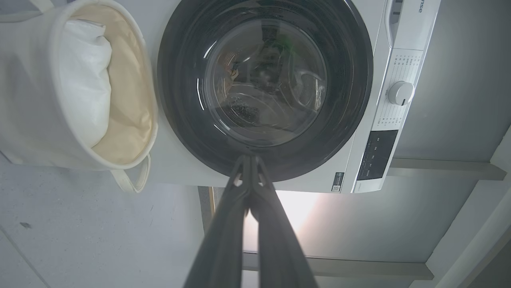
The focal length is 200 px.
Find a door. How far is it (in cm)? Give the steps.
Location: (351, 80)
Opposite edges: (157, 91), (370, 91)
Apparent size = 370 − 157 = 213 px
True size ≈ 48.3 cm
Distance from the camera = focal length × true size ÷ apparent size = 200 × 48.3 ÷ 213 = 45.4 cm
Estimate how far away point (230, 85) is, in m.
0.513
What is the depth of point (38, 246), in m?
0.426
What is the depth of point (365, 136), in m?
0.504
